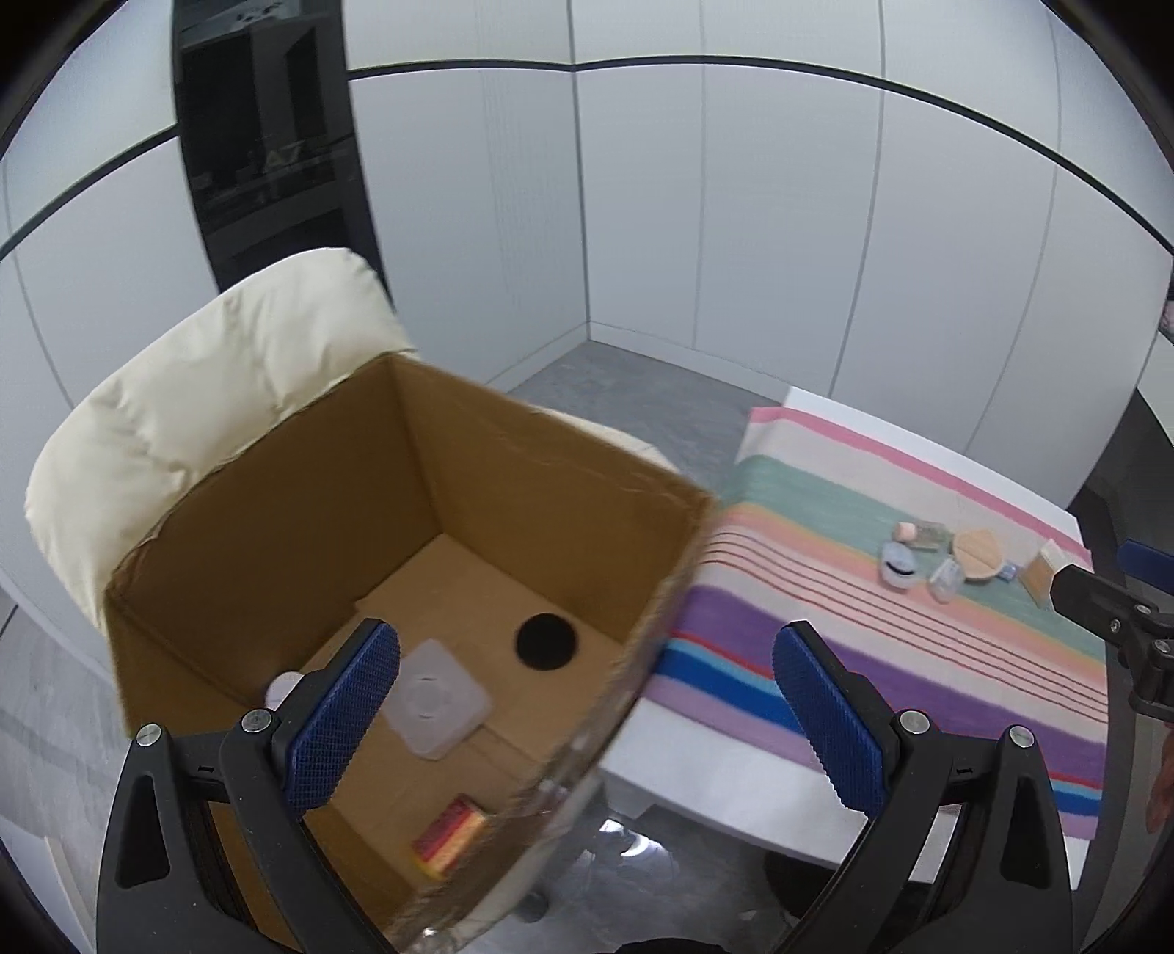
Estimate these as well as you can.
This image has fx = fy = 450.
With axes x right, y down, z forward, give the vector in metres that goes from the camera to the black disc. (-0.031, 0.125, 0.375)
